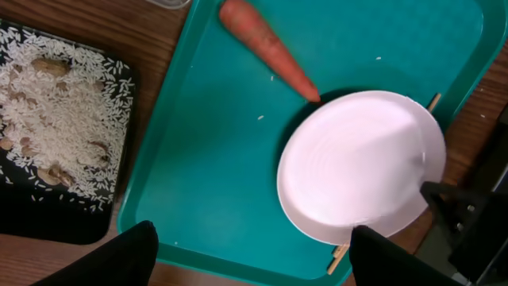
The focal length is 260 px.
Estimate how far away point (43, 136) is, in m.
0.237
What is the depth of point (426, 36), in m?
0.270
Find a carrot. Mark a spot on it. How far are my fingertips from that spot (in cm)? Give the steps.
Where the fingertips would meet: at (252, 235), depth ≈ 9.5 cm
Carrot: at (242, 20), depth ≈ 21.8 cm
Forward = object depth − fingertip depth = 21.8 − 9.5 = 12.3 cm
Right of the fingertips ≈ -1.0 cm
Down from the fingertips ≈ -13.8 cm
Total distance = √(forward² + right² + down²) = √(12.3² + (-1.0)² + (-13.8)²) = 18.5 cm
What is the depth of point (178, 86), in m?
0.248
